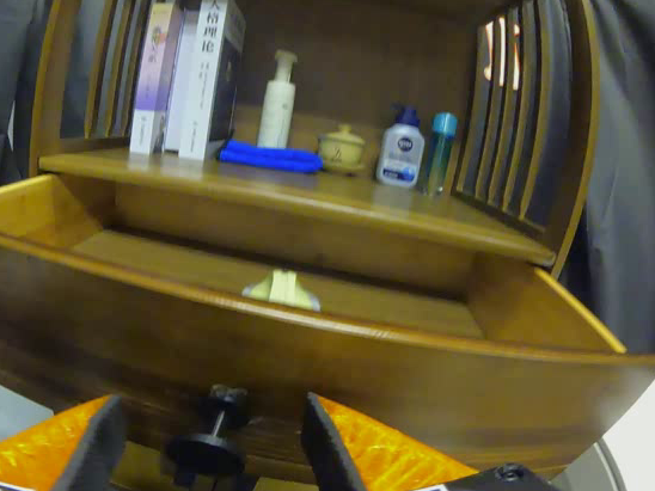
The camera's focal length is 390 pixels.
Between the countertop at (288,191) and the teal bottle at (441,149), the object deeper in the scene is the teal bottle.
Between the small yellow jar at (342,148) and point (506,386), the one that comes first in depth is point (506,386).
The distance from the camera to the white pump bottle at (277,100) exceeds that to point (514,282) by 6 inches.
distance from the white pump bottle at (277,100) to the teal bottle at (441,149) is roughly 10 inches
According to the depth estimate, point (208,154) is 19 inches from the camera.
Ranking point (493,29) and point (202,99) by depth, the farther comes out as point (493,29).
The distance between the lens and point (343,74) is 24 inches.
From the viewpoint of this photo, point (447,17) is 22 inches away.
